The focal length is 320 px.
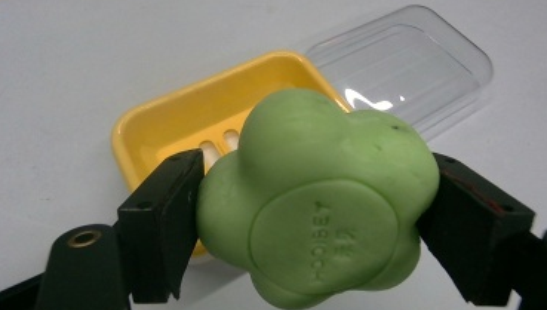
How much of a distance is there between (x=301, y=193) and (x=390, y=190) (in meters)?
0.021

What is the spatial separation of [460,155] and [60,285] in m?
0.346

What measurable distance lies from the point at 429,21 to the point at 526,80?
0.133 meters

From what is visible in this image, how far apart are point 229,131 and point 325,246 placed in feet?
0.790

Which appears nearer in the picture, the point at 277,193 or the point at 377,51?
the point at 277,193

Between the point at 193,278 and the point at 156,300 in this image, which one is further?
the point at 193,278

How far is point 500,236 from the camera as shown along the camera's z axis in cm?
6.9

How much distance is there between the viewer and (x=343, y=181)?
0.237 ft

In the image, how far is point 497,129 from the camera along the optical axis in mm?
335

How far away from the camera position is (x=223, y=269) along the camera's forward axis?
0.813 ft

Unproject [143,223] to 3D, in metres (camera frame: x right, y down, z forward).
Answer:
(-0.028, 0.015, 0.069)

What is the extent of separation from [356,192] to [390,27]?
1.277ft

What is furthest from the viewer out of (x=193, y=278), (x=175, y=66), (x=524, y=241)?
(x=175, y=66)

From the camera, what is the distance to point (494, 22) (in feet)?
1.336

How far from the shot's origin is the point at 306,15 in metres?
0.394

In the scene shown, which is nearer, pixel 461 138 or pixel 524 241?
pixel 524 241

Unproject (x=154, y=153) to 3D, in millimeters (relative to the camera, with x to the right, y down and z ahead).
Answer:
(-105, -1, 285)

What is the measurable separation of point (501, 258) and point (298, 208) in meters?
0.046

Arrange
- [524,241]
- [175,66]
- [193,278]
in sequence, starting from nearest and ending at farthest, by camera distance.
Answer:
[524,241]
[193,278]
[175,66]

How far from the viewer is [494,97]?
355 mm

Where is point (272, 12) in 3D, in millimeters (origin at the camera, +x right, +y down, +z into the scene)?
(-2, -173, 390)

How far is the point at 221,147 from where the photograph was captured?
297 millimetres

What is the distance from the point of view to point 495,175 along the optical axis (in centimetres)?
30.8
